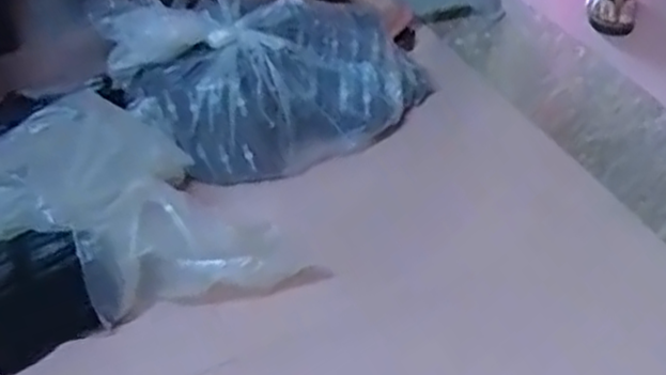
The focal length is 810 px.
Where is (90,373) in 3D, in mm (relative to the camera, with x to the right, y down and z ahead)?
(-367, 281, 1225)

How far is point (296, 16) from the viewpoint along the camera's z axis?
147.6 centimetres

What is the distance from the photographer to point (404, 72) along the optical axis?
1.56 meters

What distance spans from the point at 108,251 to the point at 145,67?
391 millimetres

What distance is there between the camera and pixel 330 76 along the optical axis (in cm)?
151.4

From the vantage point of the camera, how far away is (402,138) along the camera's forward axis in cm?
155.3

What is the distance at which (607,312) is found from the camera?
3.645 feet

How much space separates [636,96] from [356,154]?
0.55m

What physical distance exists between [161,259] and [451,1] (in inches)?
38.71

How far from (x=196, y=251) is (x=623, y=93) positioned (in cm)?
89.4

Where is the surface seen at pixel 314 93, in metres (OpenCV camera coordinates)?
(-0.033, -0.172, 1.487)

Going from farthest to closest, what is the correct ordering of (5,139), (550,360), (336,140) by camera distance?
(336,140) > (5,139) > (550,360)

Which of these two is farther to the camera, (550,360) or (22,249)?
(22,249)

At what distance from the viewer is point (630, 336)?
108.7 cm

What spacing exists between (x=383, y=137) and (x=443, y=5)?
50.0cm

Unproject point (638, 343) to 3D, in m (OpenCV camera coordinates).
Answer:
(0.402, 0.205, 1.082)

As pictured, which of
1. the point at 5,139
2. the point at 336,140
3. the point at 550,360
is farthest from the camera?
the point at 336,140

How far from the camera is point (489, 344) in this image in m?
1.15

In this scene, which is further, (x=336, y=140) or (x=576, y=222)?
(x=336, y=140)

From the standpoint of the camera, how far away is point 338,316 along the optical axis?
1.25 metres

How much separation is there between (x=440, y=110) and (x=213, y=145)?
0.47m

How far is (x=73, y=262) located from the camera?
3.958 feet

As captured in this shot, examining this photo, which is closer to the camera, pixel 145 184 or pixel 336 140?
pixel 145 184
